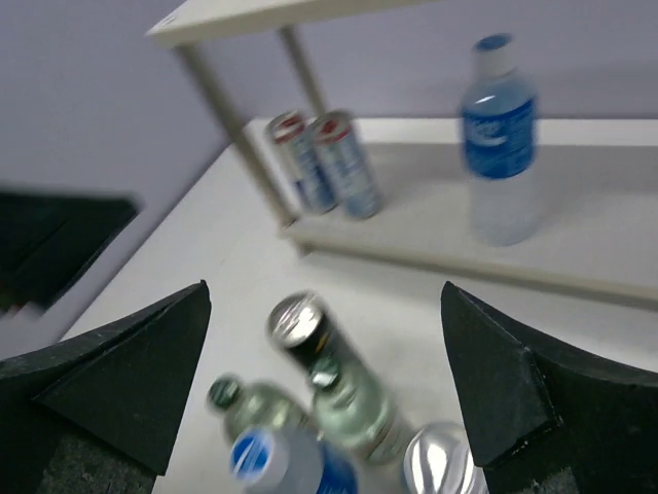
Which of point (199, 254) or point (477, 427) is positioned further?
point (199, 254)

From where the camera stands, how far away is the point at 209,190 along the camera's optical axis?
82.3 centimetres

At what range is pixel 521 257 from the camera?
0.420m

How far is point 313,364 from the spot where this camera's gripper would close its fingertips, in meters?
0.168

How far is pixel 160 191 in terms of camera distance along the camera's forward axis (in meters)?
0.815

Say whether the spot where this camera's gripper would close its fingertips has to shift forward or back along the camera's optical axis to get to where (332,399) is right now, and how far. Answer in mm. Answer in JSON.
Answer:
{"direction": "forward", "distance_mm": 157}

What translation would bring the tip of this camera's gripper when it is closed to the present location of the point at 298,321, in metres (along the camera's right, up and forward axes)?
(-0.029, -0.049, 0.207)

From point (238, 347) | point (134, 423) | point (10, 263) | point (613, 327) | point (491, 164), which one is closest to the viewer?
point (134, 423)

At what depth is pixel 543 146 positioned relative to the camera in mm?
508

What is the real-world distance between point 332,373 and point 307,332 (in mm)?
61

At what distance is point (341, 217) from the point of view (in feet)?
1.786

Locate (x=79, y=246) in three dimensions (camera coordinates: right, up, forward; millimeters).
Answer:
(-145, -1, 225)

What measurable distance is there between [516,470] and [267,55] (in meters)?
0.847

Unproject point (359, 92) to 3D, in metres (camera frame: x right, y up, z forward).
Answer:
(0.041, 0.289, 0.763)

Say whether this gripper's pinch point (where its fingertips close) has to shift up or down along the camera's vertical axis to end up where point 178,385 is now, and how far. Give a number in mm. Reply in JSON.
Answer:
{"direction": "down", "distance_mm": 24}

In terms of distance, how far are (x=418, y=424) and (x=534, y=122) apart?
1.003ft

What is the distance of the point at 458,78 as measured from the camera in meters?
0.655

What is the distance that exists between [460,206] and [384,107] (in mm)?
354

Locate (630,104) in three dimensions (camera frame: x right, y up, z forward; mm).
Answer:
(417, 199, 568)

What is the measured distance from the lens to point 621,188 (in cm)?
43.1

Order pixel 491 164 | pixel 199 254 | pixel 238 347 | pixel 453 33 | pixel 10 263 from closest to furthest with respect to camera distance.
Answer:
pixel 10 263 < pixel 491 164 < pixel 238 347 < pixel 453 33 < pixel 199 254

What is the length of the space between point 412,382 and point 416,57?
0.507 metres

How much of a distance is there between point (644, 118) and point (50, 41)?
35.15 inches

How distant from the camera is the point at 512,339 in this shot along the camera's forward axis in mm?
92

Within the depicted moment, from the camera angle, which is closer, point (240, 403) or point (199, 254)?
point (240, 403)

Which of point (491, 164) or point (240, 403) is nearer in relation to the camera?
point (240, 403)

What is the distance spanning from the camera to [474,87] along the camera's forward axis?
34.2 cm
